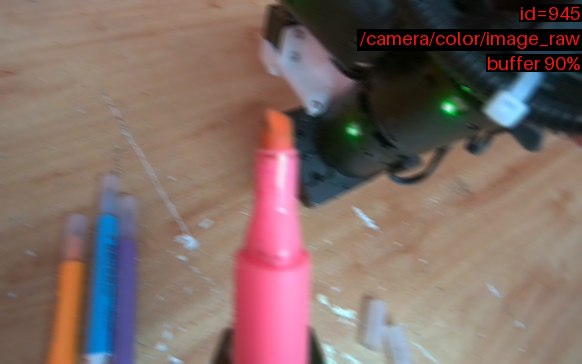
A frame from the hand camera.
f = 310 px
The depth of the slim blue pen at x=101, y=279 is 22.3 cm.
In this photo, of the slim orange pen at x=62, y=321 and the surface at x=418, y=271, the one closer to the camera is the slim orange pen at x=62, y=321.
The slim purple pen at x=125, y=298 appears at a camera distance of 22.4 cm.
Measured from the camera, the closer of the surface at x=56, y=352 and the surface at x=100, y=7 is the surface at x=56, y=352.
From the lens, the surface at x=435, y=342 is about 29.6 cm away.
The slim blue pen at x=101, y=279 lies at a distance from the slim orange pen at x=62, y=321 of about 3.3 cm.
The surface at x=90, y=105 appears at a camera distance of 29.4 cm.
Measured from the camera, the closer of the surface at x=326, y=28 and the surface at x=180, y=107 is the surface at x=326, y=28.
